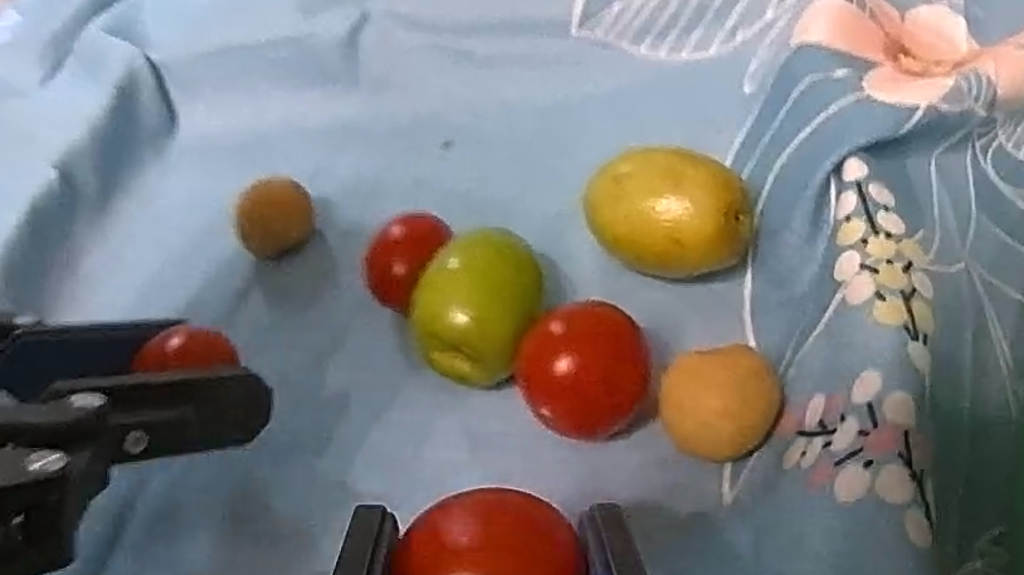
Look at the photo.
With the origin at the green fruit at 474,301 and x increasing to the left in the image, is the small tan fruit at 718,398's x coordinate negative or positive?
Answer:
Negative
In a Ken Burns effect going from the small tan fruit at 718,398 to the cherry tomato at 488,568, does the view drift left or right?
Answer:
Left
If the camera were focused on the green fruit at 474,301, would switching to the cherry tomato at 488,568 mean focusing nearer?
Answer:
Yes
If a function returns true when its first argument is farther from the camera, does `check(the cherry tomato at 488,568, the small tan fruit at 718,398)` return true?
Answer:
No
With a gradient filter shading the lower part of the frame, which of the small tan fruit at 718,398 or the cherry tomato at 488,568 receives heavier shading?
Answer:
The cherry tomato
